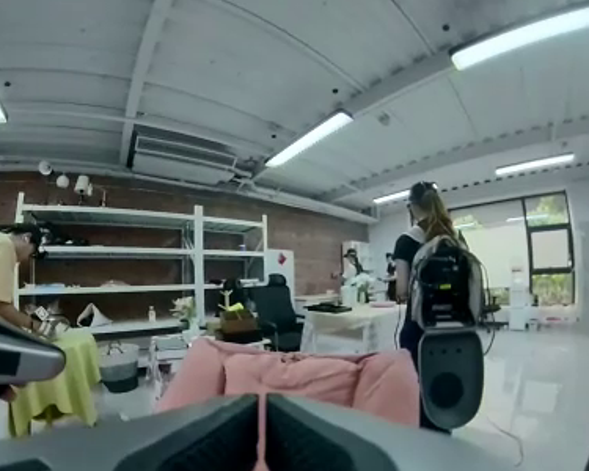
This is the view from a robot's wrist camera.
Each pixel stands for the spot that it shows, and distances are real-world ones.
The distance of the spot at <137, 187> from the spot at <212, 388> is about ten feet.
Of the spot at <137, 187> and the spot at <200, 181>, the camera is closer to the spot at <137, 187>.
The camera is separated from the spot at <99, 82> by five feet.
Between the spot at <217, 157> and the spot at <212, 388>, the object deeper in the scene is the spot at <217, 157>.
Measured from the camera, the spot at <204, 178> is ten feet away.
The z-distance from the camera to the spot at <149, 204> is ten feet.
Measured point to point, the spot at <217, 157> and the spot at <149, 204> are four feet apart.
